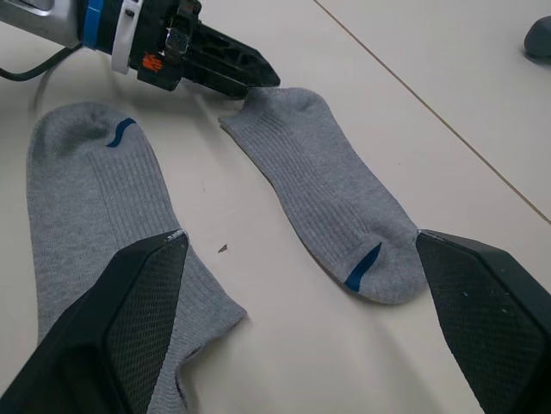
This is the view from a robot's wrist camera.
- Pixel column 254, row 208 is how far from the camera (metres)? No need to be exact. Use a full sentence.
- Seen from the camera, pixel column 254, row 208 lies at a depth of 0.22 metres.
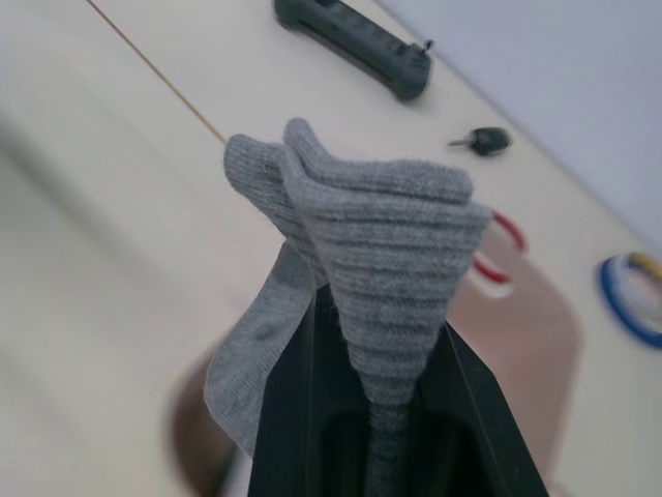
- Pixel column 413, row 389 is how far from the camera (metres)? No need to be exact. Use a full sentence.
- Seen from the camera, pixel column 413, row 389 lies at a depth of 0.06 metres.
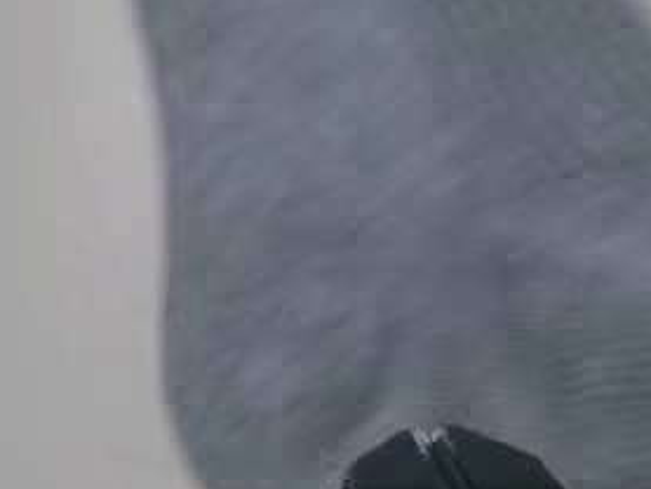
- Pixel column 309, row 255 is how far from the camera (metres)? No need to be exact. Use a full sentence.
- Seen from the camera, pixel column 309, row 255 lies at a depth of 0.15 metres.
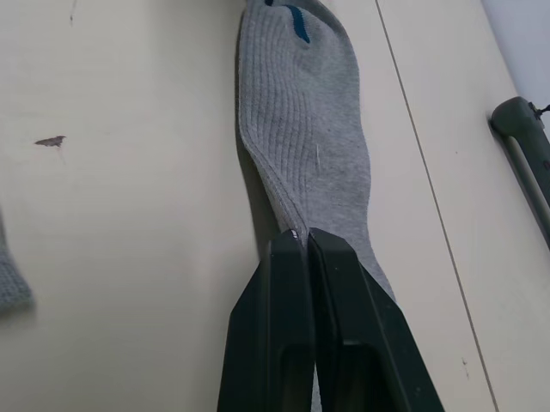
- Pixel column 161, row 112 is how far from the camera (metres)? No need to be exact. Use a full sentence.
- Seen from the camera, pixel column 161, row 112 lies at a depth of 0.12 metres.
